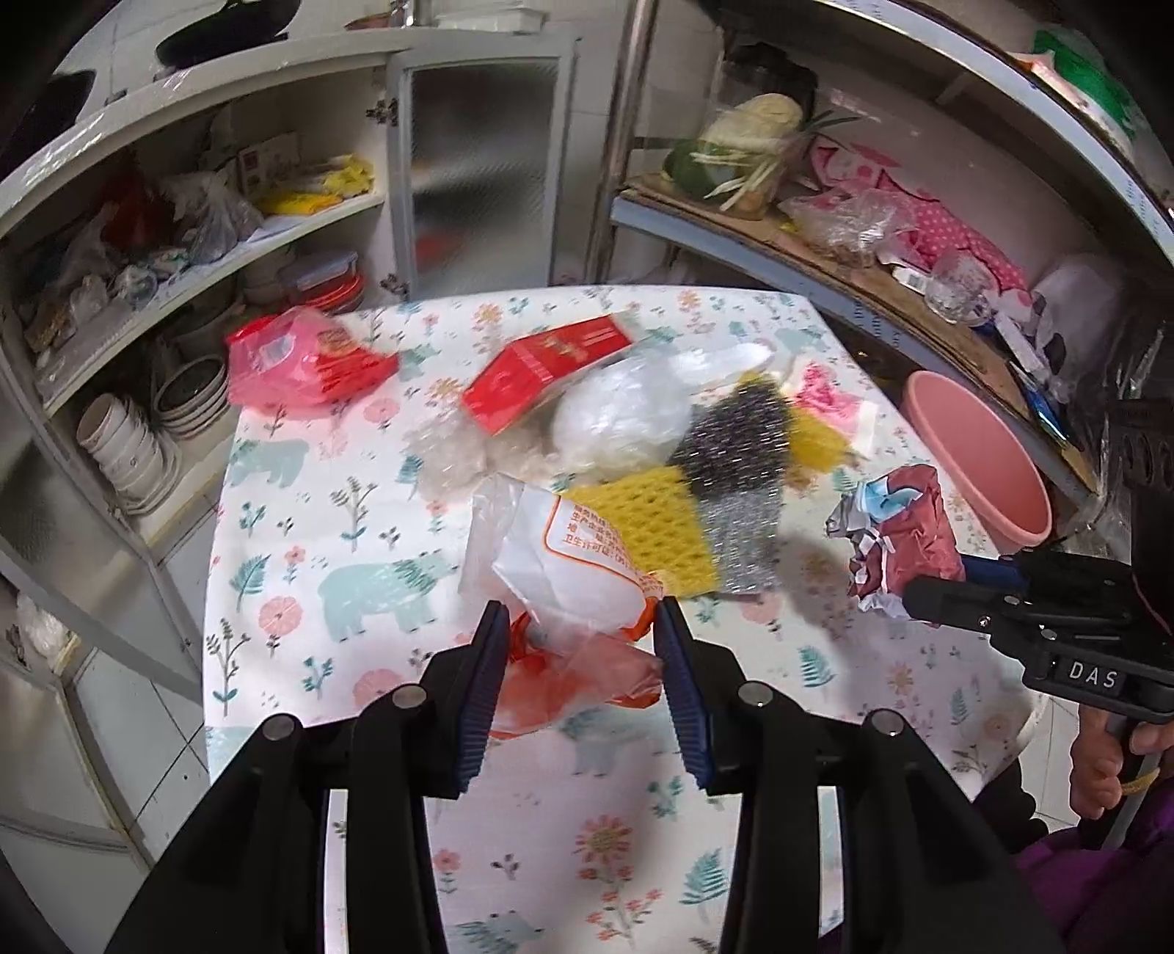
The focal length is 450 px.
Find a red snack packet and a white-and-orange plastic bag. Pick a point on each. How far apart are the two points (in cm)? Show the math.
Red snack packet: at (299, 362), depth ≈ 22.4 cm
White-and-orange plastic bag: at (544, 555), depth ≈ 11.7 cm
Gap across the image ≈ 18.7 cm
Depth gap = 22.4 - 11.7 = 10.7 cm
Distance = sqrt(gap across the image^2 + depth gap^2) = sqrt(18.7^2 + 10.7^2) = 21.5 cm
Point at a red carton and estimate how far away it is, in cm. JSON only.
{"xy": [532, 365], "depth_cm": 17.0}
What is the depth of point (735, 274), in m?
0.59
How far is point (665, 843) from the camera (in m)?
0.14
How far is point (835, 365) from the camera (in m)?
0.36
